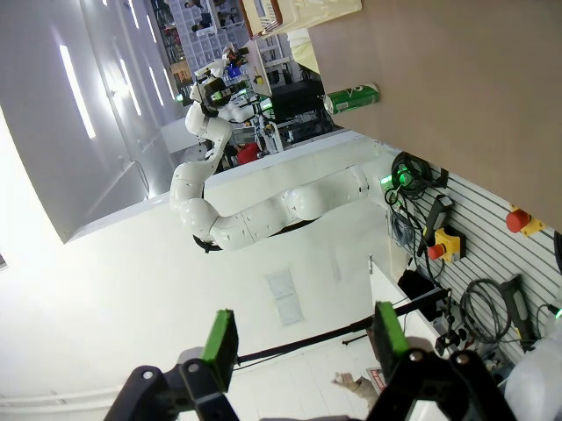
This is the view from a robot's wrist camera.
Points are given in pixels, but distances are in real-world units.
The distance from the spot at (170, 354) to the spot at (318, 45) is 7.9 feet.
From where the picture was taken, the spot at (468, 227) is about 2.3 feet away.
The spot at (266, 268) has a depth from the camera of 7.1 feet.
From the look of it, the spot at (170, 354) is 7.6 feet from the camera.
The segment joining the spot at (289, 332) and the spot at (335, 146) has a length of 4.9 feet.
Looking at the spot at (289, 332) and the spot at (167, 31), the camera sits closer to the spot at (289, 332).
